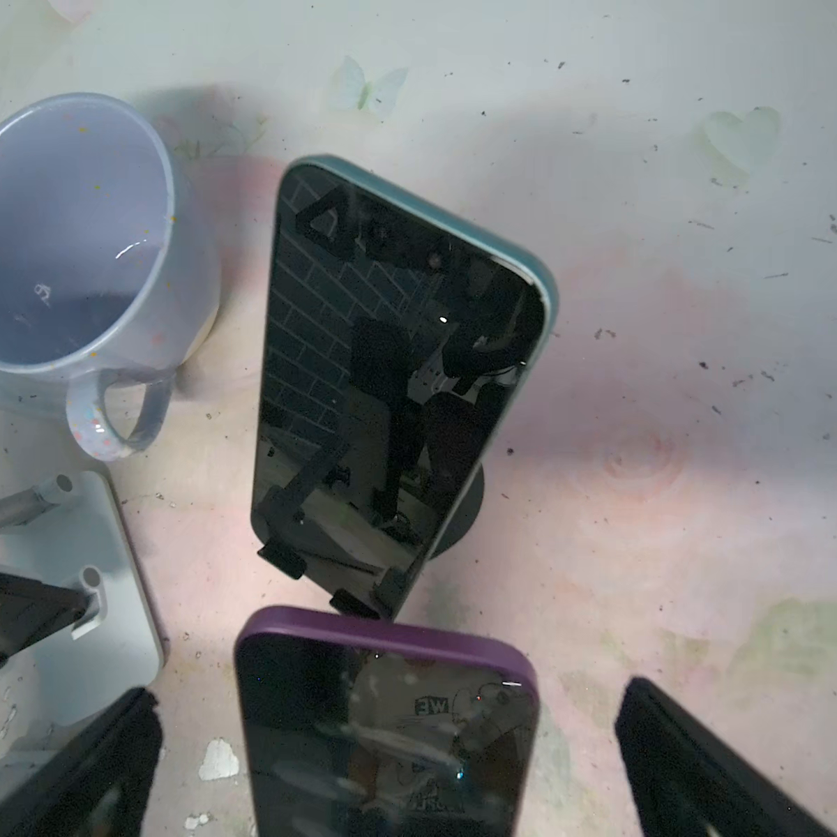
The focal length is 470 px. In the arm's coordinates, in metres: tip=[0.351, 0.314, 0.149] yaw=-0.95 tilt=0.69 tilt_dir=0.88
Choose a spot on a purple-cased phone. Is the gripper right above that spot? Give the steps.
Purple-cased phone: at (390, 731)
Where the gripper would land: (385, 689)
Offset right in the image ≈ -0.001 m
Offset up in the image ≈ -0.010 m
Image right, in the arm's axes = (cos(yaw), sin(yaw)) = (cos(-0.95), sin(-0.95)) = (0.582, -0.813)
Image up, in the arm's axes = (-sin(yaw), cos(yaw)) = (0.813, 0.582)
Move = offset right * image right + offset up * image up = -0.001 * (0.582, -0.813) + (-0.010) * (0.813, 0.582) = (-0.009, -0.005) m
New position = tip + move = (0.351, 0.314) + (-0.009, -0.005) = (0.342, 0.309) m
Distance to move = sqrt((-0.009)^2 + (-0.005)^2) = 0.010 m
Lined up (within 0.02 m)? 0.010 < 0.02, so yes
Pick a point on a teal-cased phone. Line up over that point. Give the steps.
Teal-cased phone: at (390, 363)
Where the gripper would land: (385, 689)
Offset right in the image ≈ 0.000 m
Offset up in the image ≈ 0.072 m
Image right, in the arm's axes = (cos(yaw), sin(yaw)) = (cos(-0.95), sin(-0.95)) = (0.582, -0.813)
Image up, in the arm's axes = (-sin(yaw), cos(yaw)) = (0.813, 0.582)
Move = offset right * image right + offset up * image up = 0.000 * (0.582, -0.813) + 0.072 * (0.813, 0.582) = (0.059, 0.042) m
New position = tip + move = (0.351, 0.314) + (0.059, 0.042) = (0.410, 0.356) m
Distance to move = sqrt(0.059^2 + 0.042^2) = 0.072 m
Lined up already (within 0.02 m)? 0.072 >= 0.02, so no
